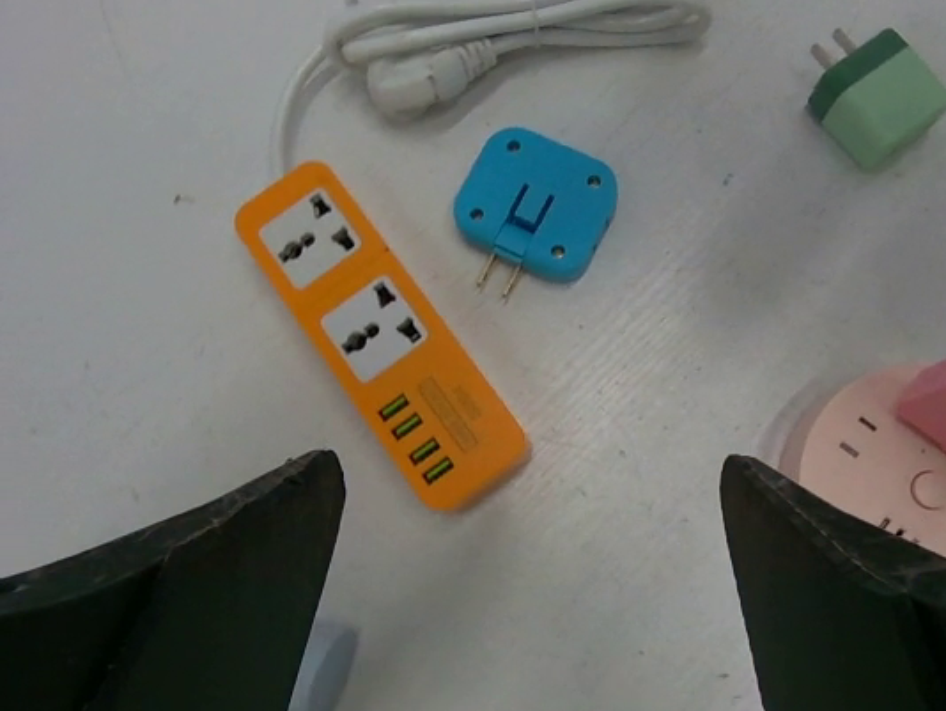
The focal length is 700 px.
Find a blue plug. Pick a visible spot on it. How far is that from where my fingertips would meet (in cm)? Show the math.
Where the fingertips would meet: pixel (528, 471), depth ~ 14.9 cm
Blue plug: pixel (537, 201), depth ~ 30.7 cm
Forward = object depth - fingertip depth = 30.7 - 14.9 = 15.8 cm
Right of the fingertips ~ -0.2 cm
Down from the fingertips ~ -10.1 cm
Total distance = sqrt(forward**2 + right**2 + down**2) = sqrt(15.8**2 + (-0.2)**2 + (-10.1)**2) = 18.8 cm
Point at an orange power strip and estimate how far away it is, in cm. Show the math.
Location: (418, 390)
Edges: (273, 186), (488, 488)
Span in the image = sqrt((488 - 273)**2 + (488 - 186)**2) = 371 px
Physical span ~ 15.9 cm
Depth = focal length * physical span / span in the image = 700 * 15.9 / 371 = 30.0 cm
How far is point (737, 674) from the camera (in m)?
0.284
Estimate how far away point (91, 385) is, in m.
0.319
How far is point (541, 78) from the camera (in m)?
0.334
